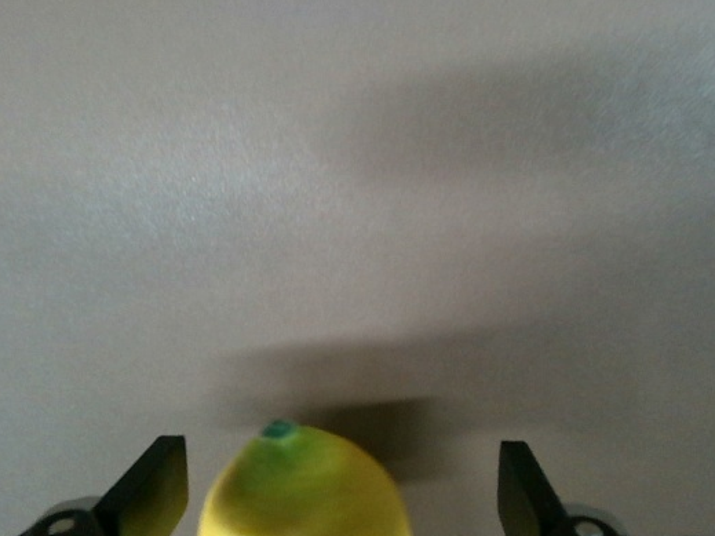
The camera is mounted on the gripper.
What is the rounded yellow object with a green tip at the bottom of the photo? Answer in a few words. A lemon, possibly a fake one
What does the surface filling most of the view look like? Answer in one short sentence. It is a plain, smooth greyish-beige surface with soft shadows and a faint sheen.
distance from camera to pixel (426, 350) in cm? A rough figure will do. 17
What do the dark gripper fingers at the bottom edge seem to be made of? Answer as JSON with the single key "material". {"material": "black plastic or metal"}
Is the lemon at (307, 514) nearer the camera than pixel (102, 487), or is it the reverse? lemon at (307, 514)
